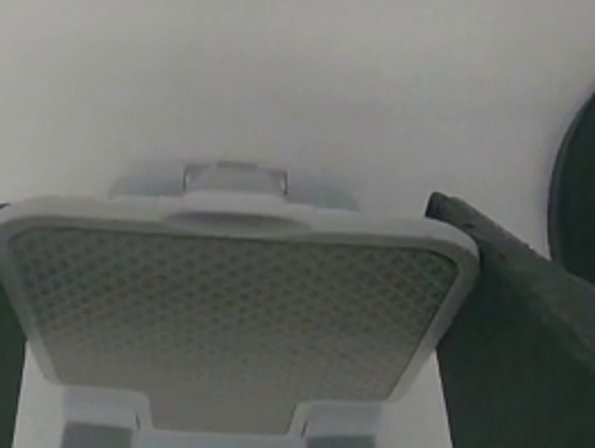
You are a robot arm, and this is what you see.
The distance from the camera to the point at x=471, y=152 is 0.23 m.
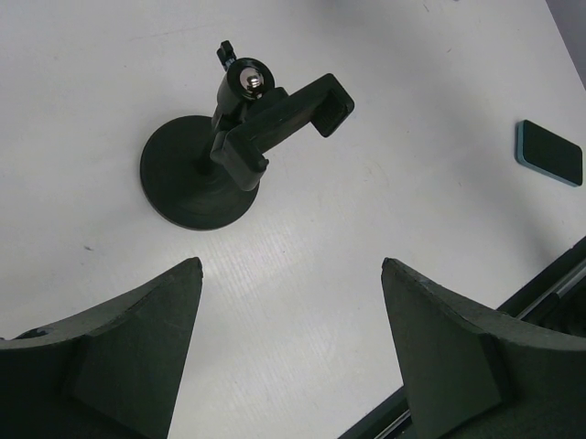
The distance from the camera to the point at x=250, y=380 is 0.34 m.
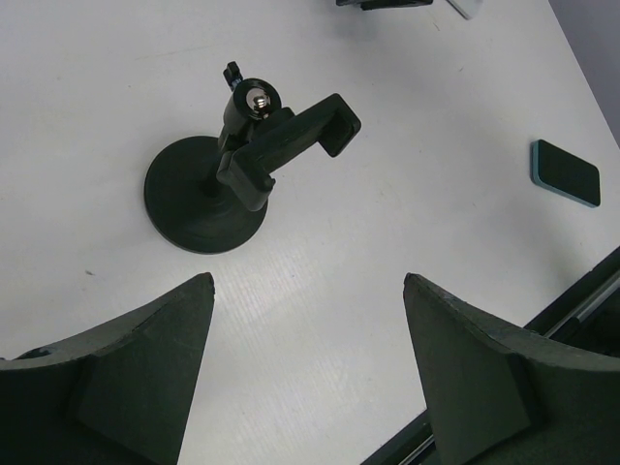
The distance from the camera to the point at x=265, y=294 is 0.36 m.
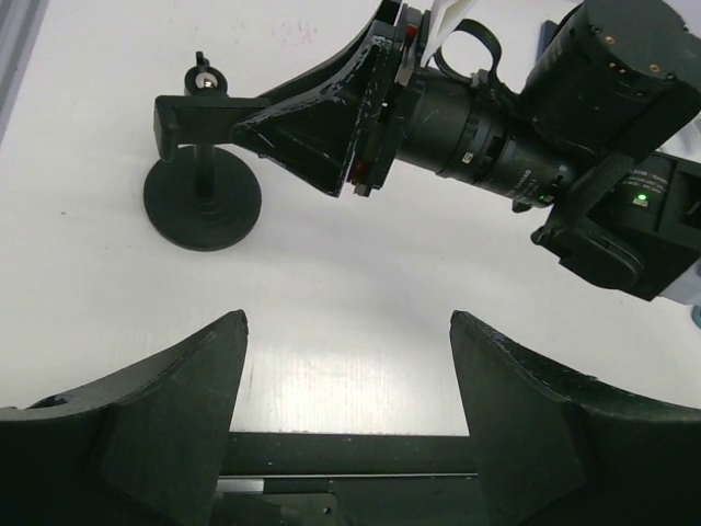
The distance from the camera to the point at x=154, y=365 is 0.09 m.
